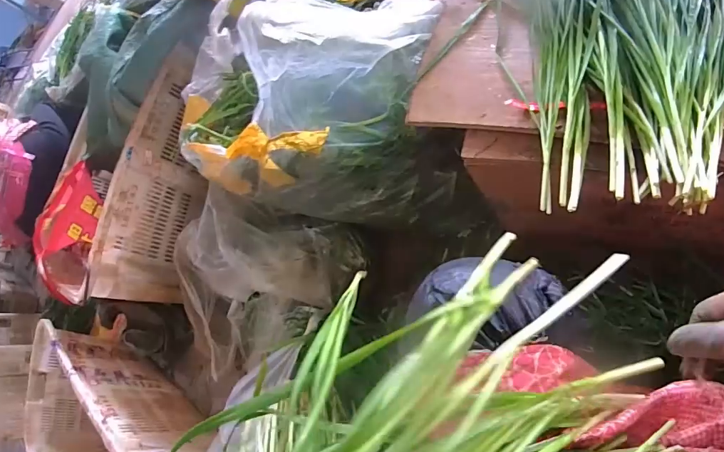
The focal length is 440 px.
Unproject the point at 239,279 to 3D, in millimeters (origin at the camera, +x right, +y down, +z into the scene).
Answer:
(-212, 86, 733)

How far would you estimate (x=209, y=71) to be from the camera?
0.739m

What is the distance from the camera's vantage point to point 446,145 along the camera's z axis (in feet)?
2.131

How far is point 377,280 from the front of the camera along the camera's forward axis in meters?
0.918

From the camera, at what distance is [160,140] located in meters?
0.950

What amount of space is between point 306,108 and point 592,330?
0.527m

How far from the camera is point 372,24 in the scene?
0.491 meters

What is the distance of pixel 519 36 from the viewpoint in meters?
0.514

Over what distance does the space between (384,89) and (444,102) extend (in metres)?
0.099

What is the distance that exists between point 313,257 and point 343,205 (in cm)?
10.5

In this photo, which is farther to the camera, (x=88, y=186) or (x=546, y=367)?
(x=88, y=186)

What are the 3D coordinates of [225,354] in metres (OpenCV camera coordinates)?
(-0.306, 0.265, 0.896)

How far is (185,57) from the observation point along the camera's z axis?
0.930 metres

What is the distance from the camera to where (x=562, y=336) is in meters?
0.607

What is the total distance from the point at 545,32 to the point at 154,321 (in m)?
1.158

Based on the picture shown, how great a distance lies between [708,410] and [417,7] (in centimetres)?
61.6

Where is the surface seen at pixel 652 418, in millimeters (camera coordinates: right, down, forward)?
(256, 166, 299)

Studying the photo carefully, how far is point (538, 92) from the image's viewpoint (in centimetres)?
46.5

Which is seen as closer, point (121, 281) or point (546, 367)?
point (546, 367)

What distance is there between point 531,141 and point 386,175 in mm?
241
